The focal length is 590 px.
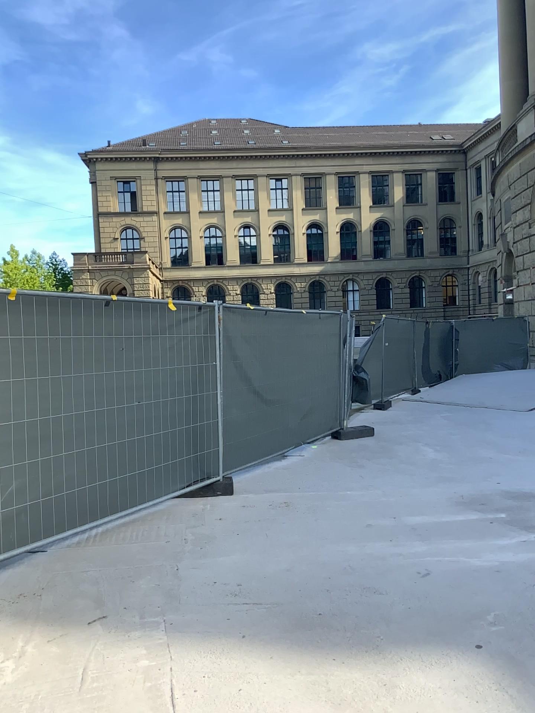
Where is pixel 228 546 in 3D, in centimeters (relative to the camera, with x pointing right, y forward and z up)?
(-29, 448, -149)

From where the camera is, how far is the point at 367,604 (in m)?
3.50

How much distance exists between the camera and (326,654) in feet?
9.76

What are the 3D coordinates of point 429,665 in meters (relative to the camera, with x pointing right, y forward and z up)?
(0.79, 2.86, -1.53)

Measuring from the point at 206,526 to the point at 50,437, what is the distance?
145 centimetres

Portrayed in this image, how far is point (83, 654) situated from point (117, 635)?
227mm

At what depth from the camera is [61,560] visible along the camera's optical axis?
13.8ft

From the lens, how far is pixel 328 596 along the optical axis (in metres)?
3.62

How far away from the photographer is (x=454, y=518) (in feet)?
16.3

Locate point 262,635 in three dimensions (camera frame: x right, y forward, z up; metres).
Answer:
(-0.02, 3.17, -1.53)

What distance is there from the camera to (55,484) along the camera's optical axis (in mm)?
4562

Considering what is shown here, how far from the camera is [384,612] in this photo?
3.39 meters

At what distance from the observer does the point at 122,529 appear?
486cm

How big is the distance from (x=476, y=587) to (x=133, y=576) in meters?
2.21

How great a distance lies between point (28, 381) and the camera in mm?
4496
